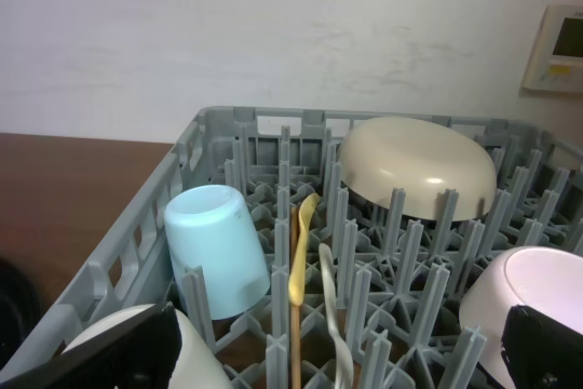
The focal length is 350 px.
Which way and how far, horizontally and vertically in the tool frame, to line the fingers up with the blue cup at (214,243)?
left: 3.5 inches; down: 2.4 inches
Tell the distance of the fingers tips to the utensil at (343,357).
~6.4 inches
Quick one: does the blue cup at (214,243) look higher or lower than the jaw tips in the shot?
higher
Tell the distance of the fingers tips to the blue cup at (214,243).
~6.7 inches
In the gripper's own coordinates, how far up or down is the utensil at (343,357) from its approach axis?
down: 5.1 inches
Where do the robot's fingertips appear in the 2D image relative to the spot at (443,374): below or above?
above
